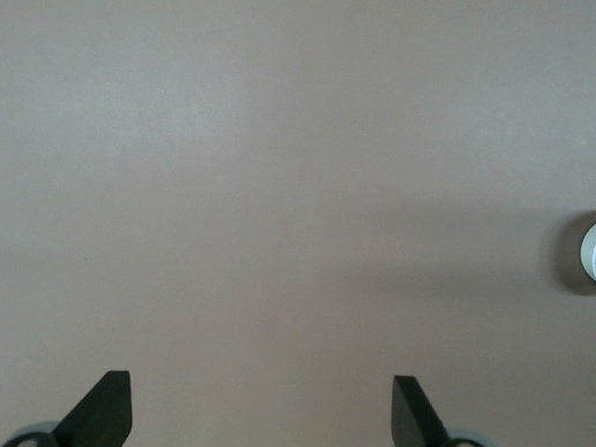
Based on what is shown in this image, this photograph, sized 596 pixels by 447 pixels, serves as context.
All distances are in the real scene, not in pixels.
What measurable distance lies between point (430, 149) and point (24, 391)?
2.236 ft

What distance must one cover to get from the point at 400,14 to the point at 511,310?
42.1 cm

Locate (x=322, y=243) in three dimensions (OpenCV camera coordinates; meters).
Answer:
(0.033, 0.028, 0.607)

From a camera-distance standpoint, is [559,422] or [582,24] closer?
[582,24]

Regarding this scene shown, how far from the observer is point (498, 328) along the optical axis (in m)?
0.620

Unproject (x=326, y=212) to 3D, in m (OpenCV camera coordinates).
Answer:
(0.038, -0.014, 0.600)

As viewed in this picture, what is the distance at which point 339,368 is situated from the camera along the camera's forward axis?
0.632 meters

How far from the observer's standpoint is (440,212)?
23.57 inches

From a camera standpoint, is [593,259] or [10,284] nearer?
[593,259]

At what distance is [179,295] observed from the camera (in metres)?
0.620

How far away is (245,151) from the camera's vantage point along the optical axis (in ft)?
1.934

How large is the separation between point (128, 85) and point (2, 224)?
26.5 centimetres

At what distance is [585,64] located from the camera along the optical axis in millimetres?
567

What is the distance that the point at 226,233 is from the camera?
1.989 ft

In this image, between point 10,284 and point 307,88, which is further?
point 10,284

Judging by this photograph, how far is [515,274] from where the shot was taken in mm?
609

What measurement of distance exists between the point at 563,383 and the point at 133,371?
2.034ft

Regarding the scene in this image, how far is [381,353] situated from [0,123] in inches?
23.96

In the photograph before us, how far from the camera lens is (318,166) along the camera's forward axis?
0.591 metres

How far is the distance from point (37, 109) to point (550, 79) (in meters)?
0.669

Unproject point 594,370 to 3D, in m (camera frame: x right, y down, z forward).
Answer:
(0.420, 0.209, 0.627)
